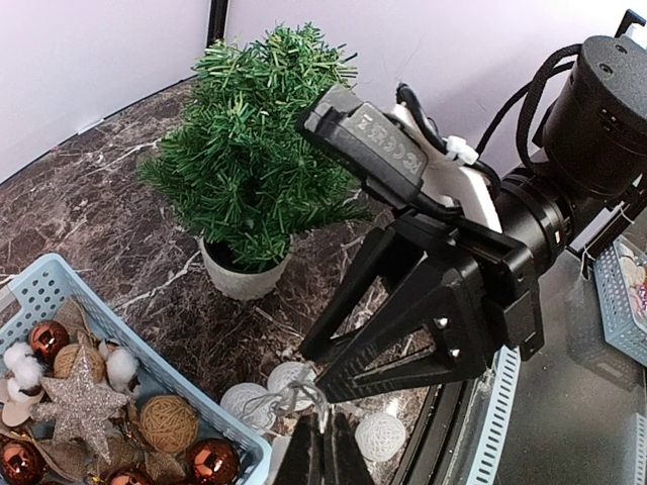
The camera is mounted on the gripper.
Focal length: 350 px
How far apart are point 168,400 and point 118,248 in real space, point to point in inches? Leave out the unit.
9.0

How far apart are point 572,146 and point 283,321 in real space, point to point in inches? Leave out the unit.
13.4

How far apart are point 263,370 and point 342,265 in real space, point to point in inches? Leave out the unit.
7.2

Which is closest to the camera between point 223,288 and point 342,265?
point 223,288

I need to know which of point 118,248 and point 572,146 is farther from the camera.
point 118,248

Find the depth of point 283,321. Report lengths in inches. Leave out the unit.
15.5

Depth check: is point 168,400 in front of point 263,370 from the camera's point of view?
yes

